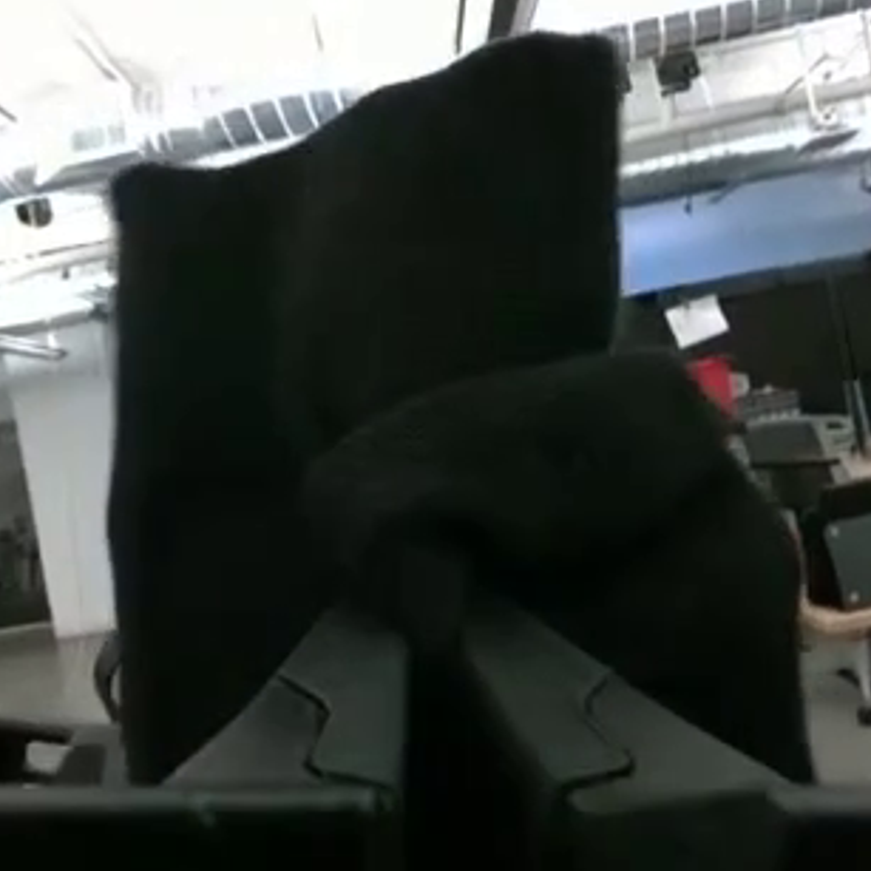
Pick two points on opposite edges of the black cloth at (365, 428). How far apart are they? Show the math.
Actual size ≈ 7.4 cm
Edges: (117, 446), (709, 405)
Size in pixels = √((709 - 117)² + (446 - 405)²) = 593 px
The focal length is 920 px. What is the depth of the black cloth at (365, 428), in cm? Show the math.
Distance from the camera = focal length × actual size / size in pixels = 920 × 7.4 / 593 = 11.5 cm
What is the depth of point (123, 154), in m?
4.175
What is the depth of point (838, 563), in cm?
194.9
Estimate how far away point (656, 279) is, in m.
5.063
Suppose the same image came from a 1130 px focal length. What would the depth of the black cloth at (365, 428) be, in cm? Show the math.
Distance from the camera = focal length × actual size / size in pixels = 1130 × 7.4 / 593 = 14.1 cm
